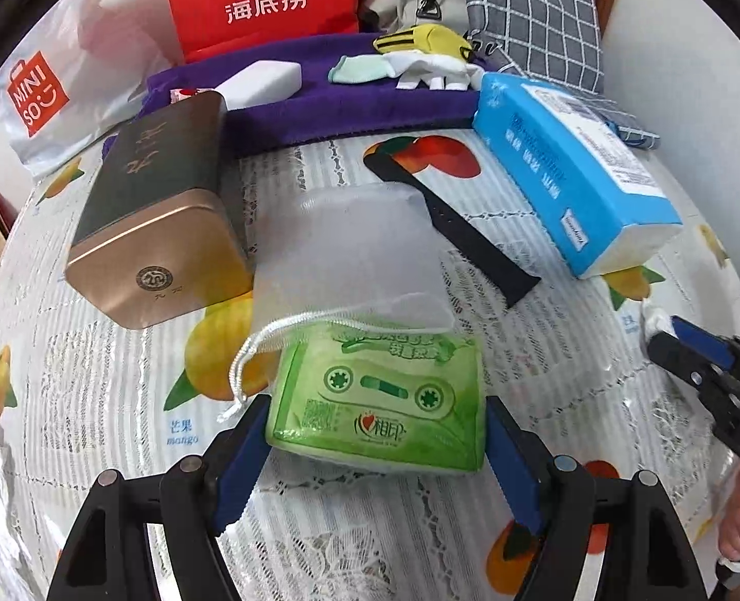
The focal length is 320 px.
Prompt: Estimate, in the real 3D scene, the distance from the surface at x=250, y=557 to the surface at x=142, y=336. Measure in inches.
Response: The real-world distance between the surface at x=250, y=557 and the surface at x=142, y=336 is approximately 4.8 inches.

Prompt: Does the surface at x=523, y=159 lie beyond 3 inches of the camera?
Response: Yes

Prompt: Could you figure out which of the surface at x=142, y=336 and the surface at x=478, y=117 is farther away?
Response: Of the surface at x=142, y=336 and the surface at x=478, y=117, the one with the larger depth is the surface at x=478, y=117.

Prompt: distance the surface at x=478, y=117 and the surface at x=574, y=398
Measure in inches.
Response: The surface at x=478, y=117 and the surface at x=574, y=398 are 8.4 inches apart.

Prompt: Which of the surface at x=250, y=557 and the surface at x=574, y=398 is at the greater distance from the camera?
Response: In this photo, of the surface at x=250, y=557 and the surface at x=574, y=398, the more distant one is the surface at x=574, y=398.

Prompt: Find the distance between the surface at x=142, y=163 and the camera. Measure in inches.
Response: In this image, the depth of the surface at x=142, y=163 is roughly 4.3 inches.

